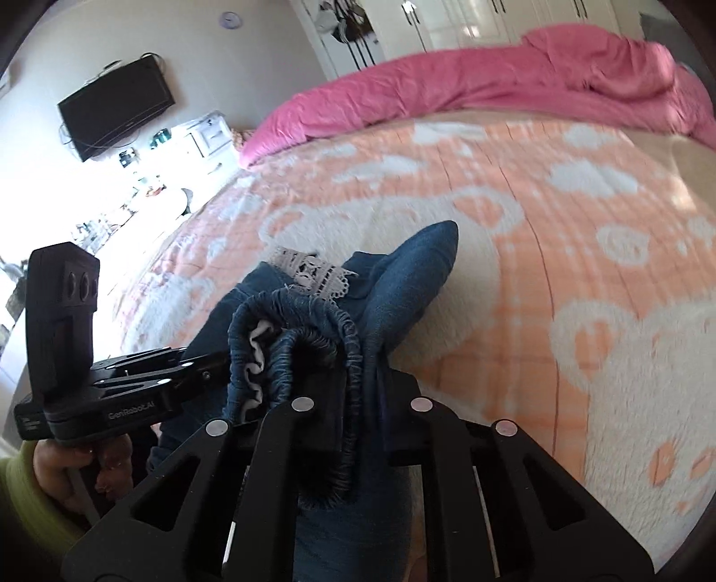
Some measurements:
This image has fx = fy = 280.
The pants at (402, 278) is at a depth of 141 mm.
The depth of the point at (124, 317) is 407 mm.
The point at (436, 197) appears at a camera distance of 315 mm.
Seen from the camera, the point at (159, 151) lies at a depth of 1189 mm.
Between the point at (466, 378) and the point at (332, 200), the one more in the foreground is the point at (466, 378).
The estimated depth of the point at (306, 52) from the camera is 2401 mm.
